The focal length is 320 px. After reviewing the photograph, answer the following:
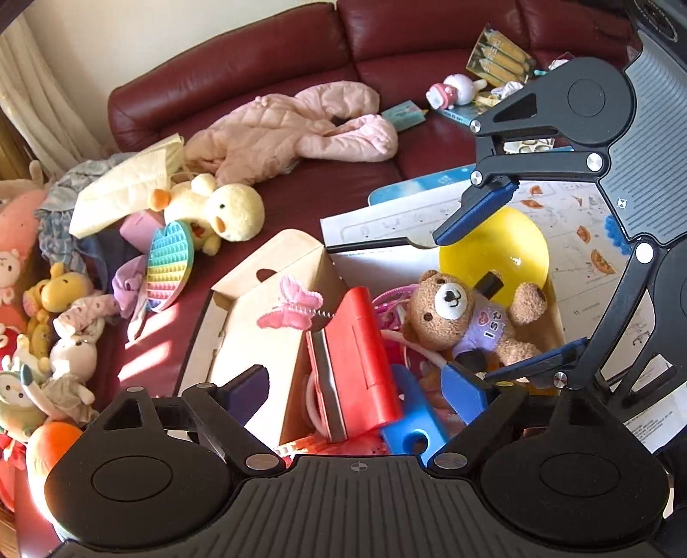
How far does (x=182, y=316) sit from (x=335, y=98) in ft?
2.398

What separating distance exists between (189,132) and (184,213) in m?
0.549

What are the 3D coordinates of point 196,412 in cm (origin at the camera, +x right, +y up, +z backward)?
(-4.6, -3.5, -8.0)

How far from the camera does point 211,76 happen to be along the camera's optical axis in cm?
77.4

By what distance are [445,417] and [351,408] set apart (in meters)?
0.071

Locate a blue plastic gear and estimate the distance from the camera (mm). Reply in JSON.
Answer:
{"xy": [614, 234], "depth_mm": 396}

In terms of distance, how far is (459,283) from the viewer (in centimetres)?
23.6

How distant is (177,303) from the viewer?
1.769 ft

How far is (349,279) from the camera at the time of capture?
1.259 ft

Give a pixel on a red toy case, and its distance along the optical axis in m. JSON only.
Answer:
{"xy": [357, 361], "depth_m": 0.207}

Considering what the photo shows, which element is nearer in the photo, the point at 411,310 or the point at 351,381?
the point at 351,381

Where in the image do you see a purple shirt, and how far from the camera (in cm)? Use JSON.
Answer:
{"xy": [481, 331], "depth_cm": 22.8}

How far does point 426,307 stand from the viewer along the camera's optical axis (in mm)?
229

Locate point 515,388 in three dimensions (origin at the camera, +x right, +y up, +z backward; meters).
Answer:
(0.055, -0.034, -0.099)

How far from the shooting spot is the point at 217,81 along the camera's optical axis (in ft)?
2.586

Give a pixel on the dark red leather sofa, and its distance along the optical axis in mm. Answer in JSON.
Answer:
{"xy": [266, 56], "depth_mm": 779}

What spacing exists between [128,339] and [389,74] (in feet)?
3.439

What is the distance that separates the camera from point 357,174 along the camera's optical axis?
2.244ft

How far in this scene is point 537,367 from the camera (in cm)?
12.2

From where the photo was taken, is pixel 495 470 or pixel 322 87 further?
pixel 322 87

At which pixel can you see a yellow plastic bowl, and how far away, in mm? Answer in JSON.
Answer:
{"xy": [507, 249], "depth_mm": 273}

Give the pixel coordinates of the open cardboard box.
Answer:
[258, 344]

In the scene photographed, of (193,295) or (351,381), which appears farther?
(193,295)
